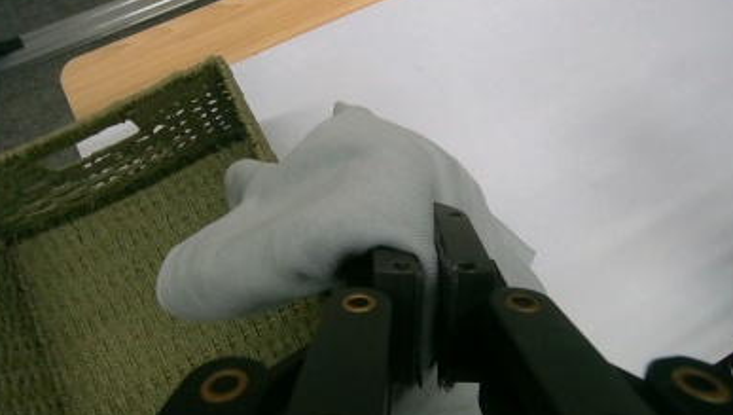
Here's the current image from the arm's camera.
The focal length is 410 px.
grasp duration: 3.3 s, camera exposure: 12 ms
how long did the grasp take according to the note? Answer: 3.3 s
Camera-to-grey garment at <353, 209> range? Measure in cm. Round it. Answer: Approx. 10 cm.
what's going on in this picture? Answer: a black gripper is holding a piece of pale grey fabric over a white surface, next to a green woven basket.
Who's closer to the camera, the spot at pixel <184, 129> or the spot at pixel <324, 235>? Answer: The spot at pixel <324, 235>.
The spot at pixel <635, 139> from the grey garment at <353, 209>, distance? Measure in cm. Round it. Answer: Approx. 46 cm.
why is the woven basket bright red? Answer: it isn't red, the basket is green.
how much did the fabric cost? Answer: i can't tell its price from a photo.
